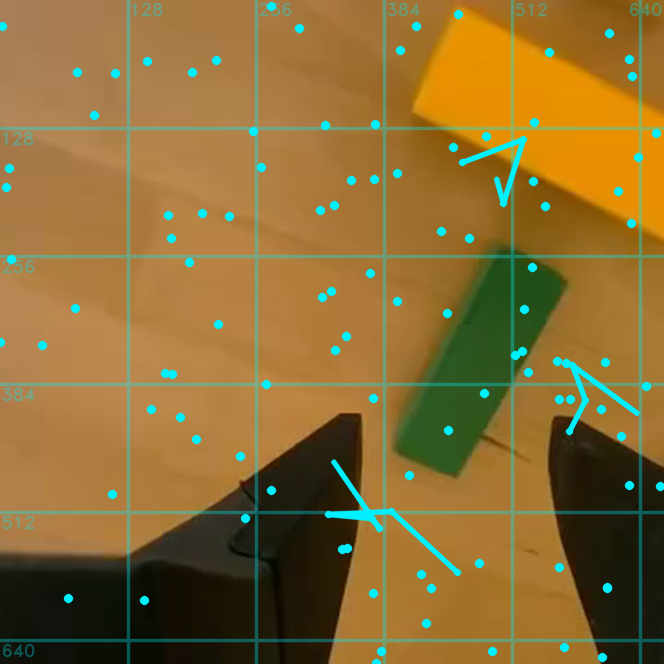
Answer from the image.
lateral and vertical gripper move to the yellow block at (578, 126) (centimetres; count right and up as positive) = 4.2, 5.4
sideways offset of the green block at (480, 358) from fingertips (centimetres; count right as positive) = 1.5
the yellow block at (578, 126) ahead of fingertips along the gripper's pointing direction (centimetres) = 9.5
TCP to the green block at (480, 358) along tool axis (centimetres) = 9.2
